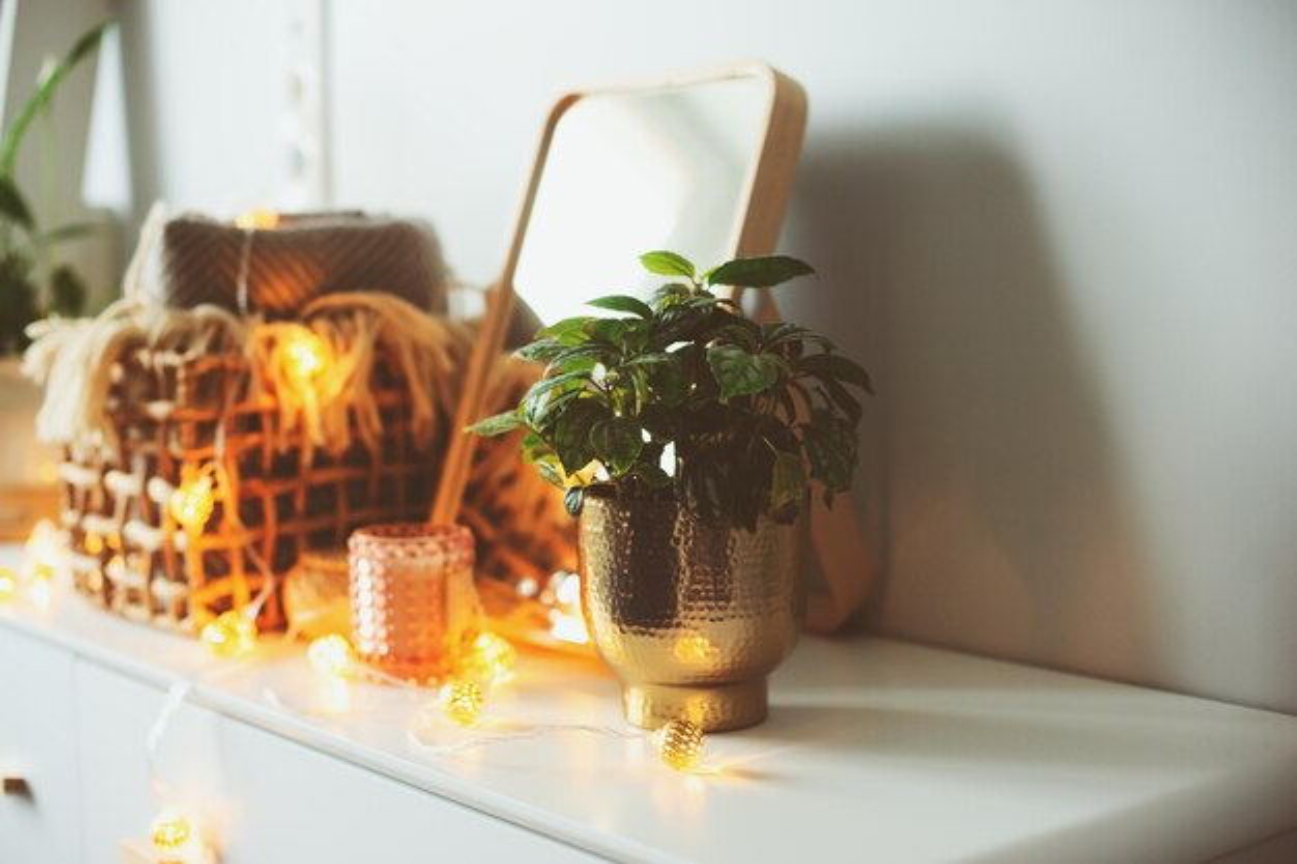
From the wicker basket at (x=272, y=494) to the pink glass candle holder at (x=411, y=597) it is 0.18 meters.
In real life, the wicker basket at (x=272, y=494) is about 0.34 meters long.
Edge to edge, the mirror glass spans 0.14 meters.
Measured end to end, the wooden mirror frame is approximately 0.36 meters.
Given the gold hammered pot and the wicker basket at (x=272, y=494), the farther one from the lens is the wicker basket.
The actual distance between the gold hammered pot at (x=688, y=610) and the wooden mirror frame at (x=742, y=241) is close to 0.26 meters.
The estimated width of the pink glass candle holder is 0.08 meters.
